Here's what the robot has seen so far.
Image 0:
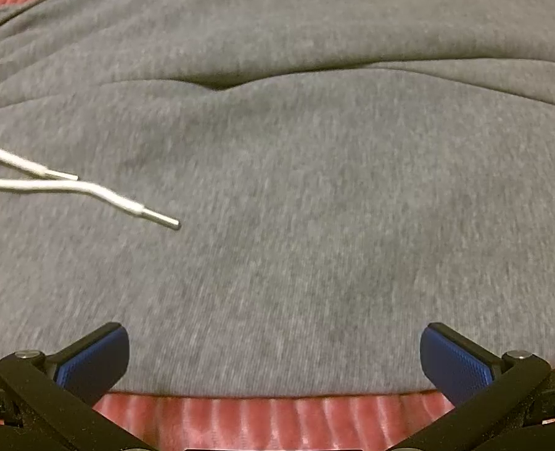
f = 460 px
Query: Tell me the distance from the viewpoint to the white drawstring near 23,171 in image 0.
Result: 274 mm.
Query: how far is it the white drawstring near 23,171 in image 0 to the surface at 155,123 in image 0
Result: 96 mm.
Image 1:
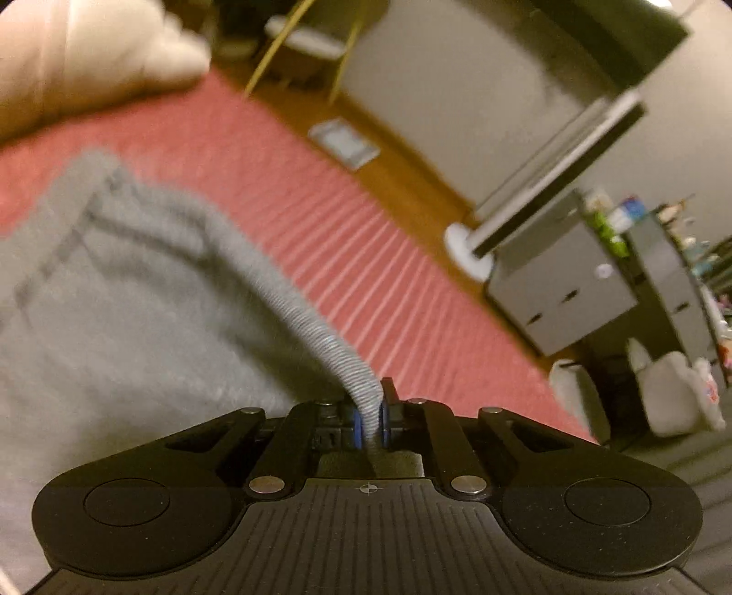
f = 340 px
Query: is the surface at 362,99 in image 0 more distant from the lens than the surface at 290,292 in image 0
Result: Yep.
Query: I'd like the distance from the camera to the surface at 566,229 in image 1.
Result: 1013 mm.
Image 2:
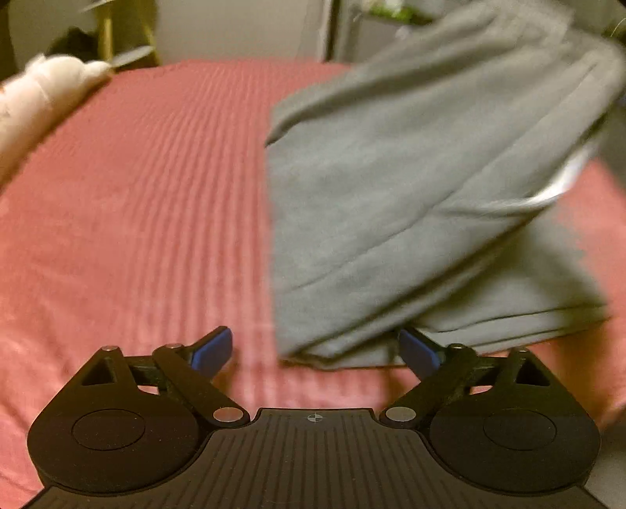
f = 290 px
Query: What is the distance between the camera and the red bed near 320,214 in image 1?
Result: 288 mm.
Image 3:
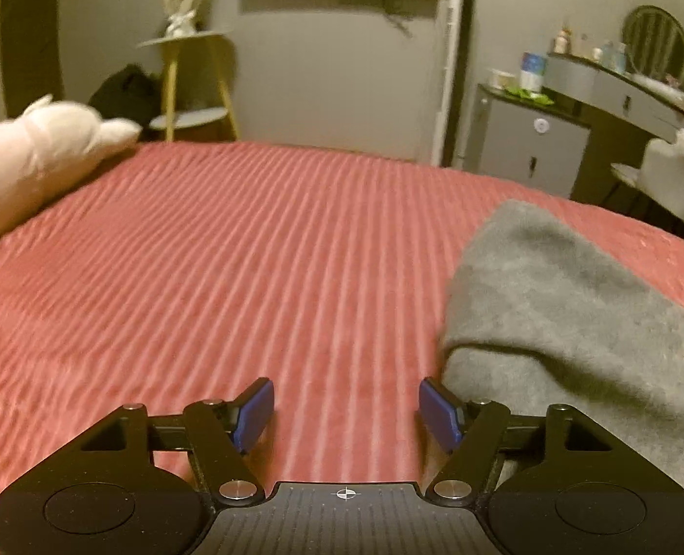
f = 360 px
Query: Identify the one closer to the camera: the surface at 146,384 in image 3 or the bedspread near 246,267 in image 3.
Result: The surface at 146,384 in image 3.
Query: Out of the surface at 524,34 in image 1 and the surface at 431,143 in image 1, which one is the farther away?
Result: The surface at 431,143 in image 1.
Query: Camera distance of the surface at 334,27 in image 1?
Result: 1207 mm.
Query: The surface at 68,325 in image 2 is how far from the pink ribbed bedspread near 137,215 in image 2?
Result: 117 mm.
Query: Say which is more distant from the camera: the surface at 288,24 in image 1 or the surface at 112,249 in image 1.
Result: The surface at 288,24 in image 1.
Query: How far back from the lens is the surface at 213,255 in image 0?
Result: 243 mm.
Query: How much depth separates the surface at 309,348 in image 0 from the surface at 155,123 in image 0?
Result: 68 mm.
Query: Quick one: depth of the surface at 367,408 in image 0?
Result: 203 mm.
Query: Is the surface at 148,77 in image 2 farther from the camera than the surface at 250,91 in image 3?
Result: Nope.
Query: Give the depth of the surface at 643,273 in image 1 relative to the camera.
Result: 989 mm.
